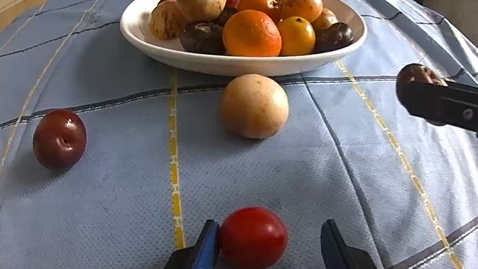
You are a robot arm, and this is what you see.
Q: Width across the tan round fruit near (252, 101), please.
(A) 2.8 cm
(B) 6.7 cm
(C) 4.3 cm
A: (C) 4.3 cm
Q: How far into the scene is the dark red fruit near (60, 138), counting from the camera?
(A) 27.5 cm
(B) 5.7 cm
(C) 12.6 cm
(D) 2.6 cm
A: (C) 12.6 cm
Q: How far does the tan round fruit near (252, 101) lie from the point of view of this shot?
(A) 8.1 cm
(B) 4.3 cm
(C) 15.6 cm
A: (C) 15.6 cm
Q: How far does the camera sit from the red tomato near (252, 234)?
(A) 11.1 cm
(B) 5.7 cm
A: (A) 11.1 cm
